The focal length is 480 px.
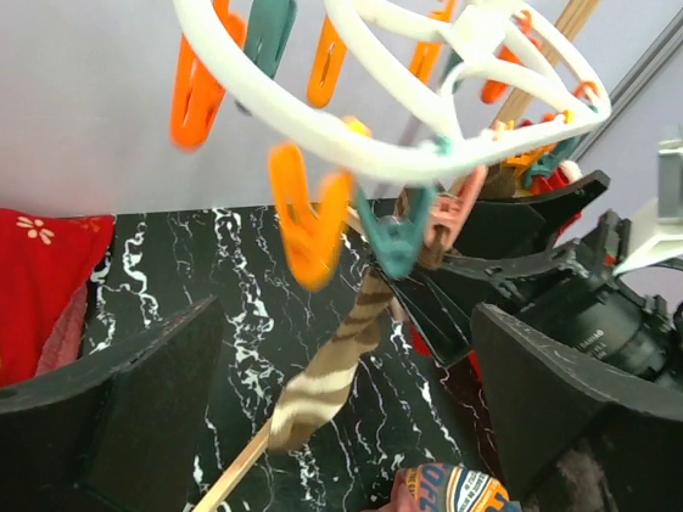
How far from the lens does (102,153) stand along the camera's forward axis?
580 mm

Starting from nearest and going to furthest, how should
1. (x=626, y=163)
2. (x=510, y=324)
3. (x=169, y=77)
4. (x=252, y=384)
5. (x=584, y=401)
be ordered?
(x=584, y=401) < (x=510, y=324) < (x=169, y=77) < (x=252, y=384) < (x=626, y=163)

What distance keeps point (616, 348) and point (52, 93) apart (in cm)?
55.5

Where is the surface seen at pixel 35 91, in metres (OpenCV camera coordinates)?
(-0.312, -0.168, 0.488)

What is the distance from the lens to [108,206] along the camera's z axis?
653 millimetres

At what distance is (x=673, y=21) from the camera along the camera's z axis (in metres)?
0.686

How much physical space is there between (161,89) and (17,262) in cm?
24.1

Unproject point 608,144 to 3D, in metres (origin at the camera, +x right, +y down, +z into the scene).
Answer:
(0.479, -0.201, 0.829)

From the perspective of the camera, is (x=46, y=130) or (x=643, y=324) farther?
(x=46, y=130)

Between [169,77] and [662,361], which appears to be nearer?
[662,361]

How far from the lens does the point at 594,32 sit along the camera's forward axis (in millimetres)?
664

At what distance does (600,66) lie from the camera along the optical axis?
727 mm

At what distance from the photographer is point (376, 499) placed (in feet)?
1.779

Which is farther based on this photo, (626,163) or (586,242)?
(626,163)

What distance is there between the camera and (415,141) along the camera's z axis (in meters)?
0.738

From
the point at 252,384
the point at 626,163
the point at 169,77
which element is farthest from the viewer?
the point at 626,163

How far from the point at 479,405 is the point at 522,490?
23.52 inches

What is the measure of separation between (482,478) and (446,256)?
1.223 feet

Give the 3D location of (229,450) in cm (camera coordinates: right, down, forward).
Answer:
(-12.4, 21.7, 53.2)

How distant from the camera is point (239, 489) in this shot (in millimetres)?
512

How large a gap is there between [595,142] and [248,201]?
0.630 metres

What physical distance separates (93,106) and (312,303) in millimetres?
360

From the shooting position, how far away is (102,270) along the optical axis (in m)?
0.618
